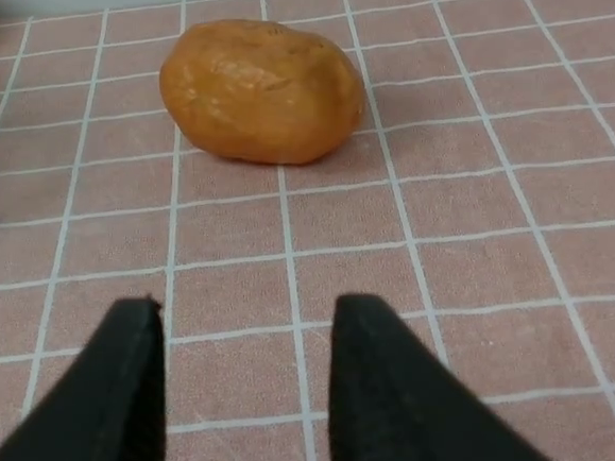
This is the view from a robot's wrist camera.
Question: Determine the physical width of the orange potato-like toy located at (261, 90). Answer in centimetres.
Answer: 6.3 cm or so.

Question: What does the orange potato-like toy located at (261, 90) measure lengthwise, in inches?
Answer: Approximately 3.7 in.

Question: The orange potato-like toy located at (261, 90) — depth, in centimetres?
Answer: The orange potato-like toy located at (261, 90) sits about 40.8 cm away.

